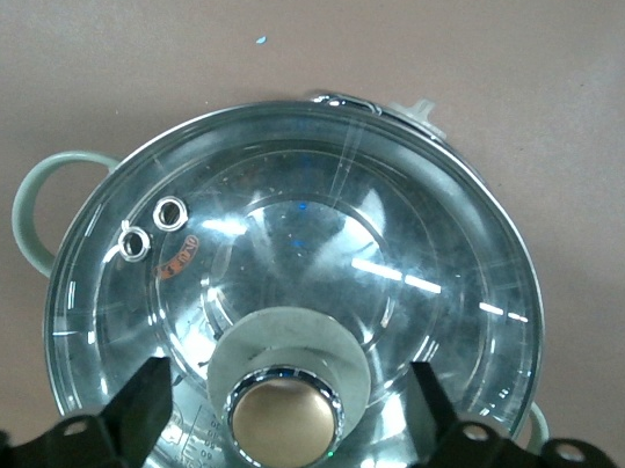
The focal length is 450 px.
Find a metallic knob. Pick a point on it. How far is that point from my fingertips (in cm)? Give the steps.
Where the fingertips would meet: at (289, 389), depth ≈ 16.4 cm
Metallic knob: at (286, 421), depth ≈ 15.8 cm
Forward = object depth - fingertip depth = 15.8 - 16.4 = -0.6 cm
Right of the fingertips ≈ -0.1 cm
Down from the fingertips ≈ 0.9 cm
Distance = √(forward² + right² + down²) = √((-0.6)² + (-0.1)² + 0.9²) = 1.1 cm
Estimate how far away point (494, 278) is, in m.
0.22
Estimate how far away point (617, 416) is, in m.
0.37
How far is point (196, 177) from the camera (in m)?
0.21
